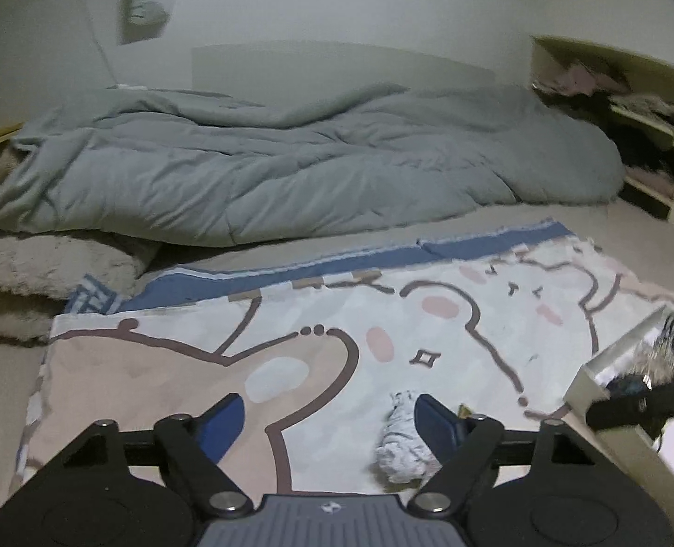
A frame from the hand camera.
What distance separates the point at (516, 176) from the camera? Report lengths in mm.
Roughly 789 millimetres.

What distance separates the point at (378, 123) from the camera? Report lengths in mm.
Roughly 874 millimetres.

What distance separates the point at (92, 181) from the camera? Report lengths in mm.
Roughly 402 millimetres.

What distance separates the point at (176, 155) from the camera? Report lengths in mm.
Roughly 530 millimetres.

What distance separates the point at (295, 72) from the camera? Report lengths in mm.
Roughly 967 millimetres.

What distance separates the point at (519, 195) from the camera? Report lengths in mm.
Roughly 813 millimetres.

